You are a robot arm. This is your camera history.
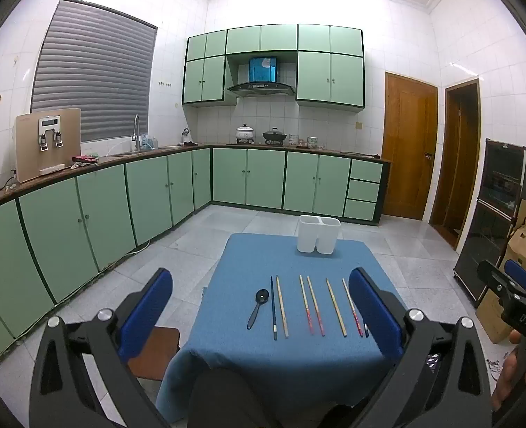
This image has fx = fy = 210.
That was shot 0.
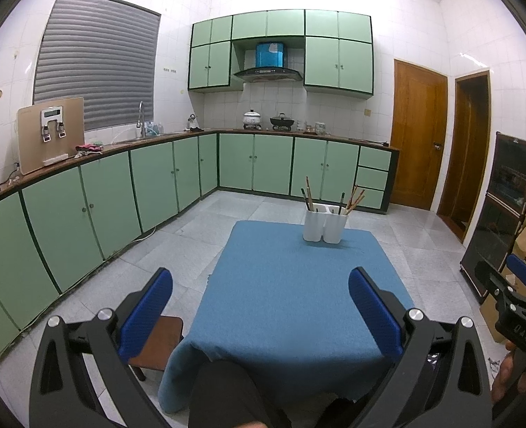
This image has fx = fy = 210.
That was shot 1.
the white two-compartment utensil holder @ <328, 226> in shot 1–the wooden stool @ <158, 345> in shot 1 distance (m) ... 0.7
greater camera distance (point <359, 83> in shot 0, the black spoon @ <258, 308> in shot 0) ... point <359, 83> in shot 0
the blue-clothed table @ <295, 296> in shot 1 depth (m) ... 0.5
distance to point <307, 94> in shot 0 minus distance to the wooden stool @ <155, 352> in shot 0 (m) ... 1.6
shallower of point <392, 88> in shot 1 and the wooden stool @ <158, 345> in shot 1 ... wooden stool @ <158, 345> in shot 1
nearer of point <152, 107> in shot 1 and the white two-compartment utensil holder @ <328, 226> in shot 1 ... white two-compartment utensil holder @ <328, 226> in shot 1
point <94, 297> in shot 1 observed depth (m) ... 0.9
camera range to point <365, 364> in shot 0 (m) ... 0.3
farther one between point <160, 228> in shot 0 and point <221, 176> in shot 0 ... point <221, 176> in shot 0
